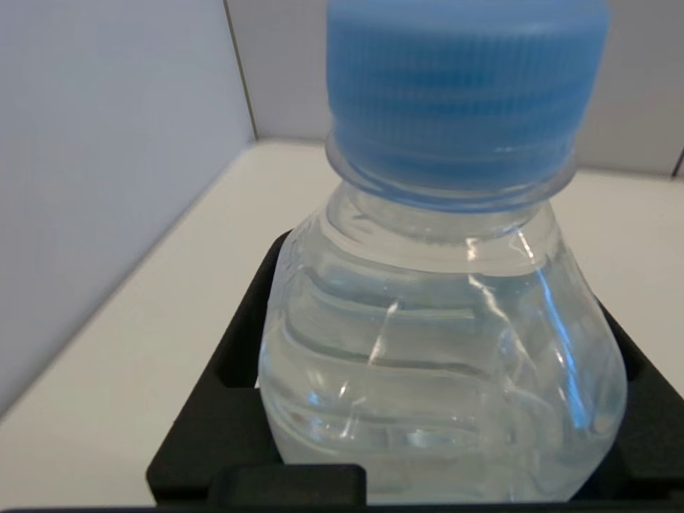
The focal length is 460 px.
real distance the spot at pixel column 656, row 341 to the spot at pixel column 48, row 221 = 14.8 in
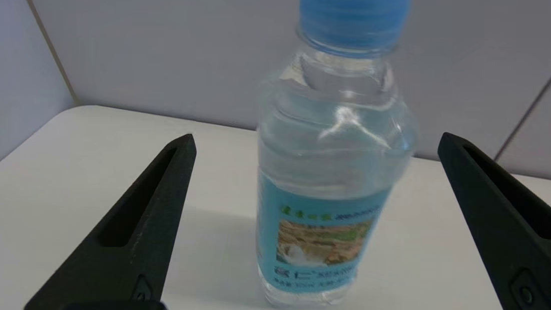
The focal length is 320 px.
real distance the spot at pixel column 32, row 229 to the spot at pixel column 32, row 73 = 5.4 in
